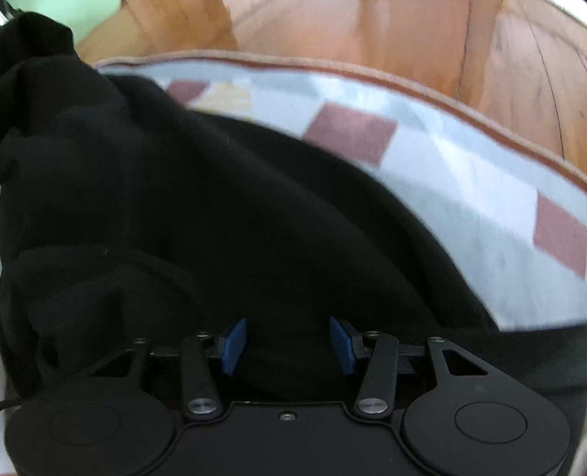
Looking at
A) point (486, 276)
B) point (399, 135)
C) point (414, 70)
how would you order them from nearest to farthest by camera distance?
point (486, 276) < point (399, 135) < point (414, 70)

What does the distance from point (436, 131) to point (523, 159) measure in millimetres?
93

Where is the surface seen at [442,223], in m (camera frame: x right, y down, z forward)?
(0.108, -0.012, 0.191)

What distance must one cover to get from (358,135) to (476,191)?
0.108 m

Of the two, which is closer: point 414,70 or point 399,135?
point 399,135

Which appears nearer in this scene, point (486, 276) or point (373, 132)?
point (486, 276)

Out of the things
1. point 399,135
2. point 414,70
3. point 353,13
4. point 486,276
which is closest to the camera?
point 486,276

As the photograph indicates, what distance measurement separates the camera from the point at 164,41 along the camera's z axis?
41.2 cm

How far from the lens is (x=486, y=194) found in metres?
0.192

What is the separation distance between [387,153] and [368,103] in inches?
2.37

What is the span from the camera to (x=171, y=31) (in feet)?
1.406

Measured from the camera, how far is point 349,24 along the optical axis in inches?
13.14

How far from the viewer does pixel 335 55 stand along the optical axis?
0.306m

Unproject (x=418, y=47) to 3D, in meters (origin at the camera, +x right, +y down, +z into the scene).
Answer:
(0.167, -0.255, 0.296)

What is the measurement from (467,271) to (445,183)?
2.76 inches

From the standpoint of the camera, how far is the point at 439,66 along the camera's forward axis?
10.93 inches

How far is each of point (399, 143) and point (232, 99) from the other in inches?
6.80

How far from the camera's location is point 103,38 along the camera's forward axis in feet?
1.797

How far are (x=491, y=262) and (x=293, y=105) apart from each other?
0.714 ft

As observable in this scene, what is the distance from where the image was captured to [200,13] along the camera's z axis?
0.439 meters

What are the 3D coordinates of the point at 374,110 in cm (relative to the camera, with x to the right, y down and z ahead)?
(7.3, -11.5, 23.6)

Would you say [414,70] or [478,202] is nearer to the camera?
[478,202]

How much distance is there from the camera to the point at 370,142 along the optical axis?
0.735 feet
